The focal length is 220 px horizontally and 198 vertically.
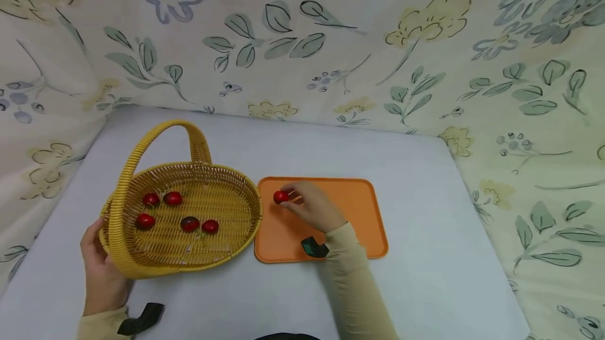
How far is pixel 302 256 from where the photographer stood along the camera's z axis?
1.543 ft

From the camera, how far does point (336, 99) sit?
1.867 feet

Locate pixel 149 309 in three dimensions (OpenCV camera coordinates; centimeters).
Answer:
(-25.1, 25.2, 36.0)

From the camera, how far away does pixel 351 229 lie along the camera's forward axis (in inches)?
15.46

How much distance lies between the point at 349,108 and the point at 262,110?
0.781 feet

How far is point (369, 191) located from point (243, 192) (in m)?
0.315

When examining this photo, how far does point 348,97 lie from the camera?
56.6cm

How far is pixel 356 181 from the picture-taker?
58.3 centimetres

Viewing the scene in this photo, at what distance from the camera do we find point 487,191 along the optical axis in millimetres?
582

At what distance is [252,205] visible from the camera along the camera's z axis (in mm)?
502

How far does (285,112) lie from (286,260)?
419 millimetres

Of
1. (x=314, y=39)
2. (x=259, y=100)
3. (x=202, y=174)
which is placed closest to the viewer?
(x=314, y=39)

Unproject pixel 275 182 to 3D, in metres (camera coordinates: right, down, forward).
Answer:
(-0.067, 0.034, 0.535)

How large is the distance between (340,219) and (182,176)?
358mm

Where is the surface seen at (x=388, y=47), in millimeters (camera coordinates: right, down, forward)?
(168, -267, 433)

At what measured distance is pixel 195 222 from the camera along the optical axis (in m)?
0.451

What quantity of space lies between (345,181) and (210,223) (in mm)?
336

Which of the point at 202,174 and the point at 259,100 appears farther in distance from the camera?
the point at 259,100

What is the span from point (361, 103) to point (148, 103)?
0.566 meters

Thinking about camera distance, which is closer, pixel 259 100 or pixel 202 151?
pixel 202 151

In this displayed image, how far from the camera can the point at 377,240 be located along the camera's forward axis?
0.519 metres

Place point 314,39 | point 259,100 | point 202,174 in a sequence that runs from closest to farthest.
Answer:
point 314,39
point 202,174
point 259,100
